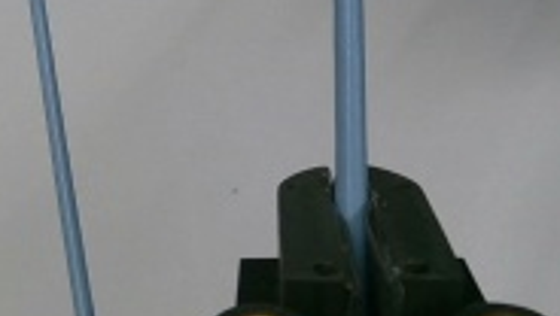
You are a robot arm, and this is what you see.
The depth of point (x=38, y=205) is 324 millimetres.
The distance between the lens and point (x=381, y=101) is 353 millimetres.
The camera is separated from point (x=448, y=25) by 383 millimetres.
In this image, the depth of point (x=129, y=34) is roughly 389 millimetres.
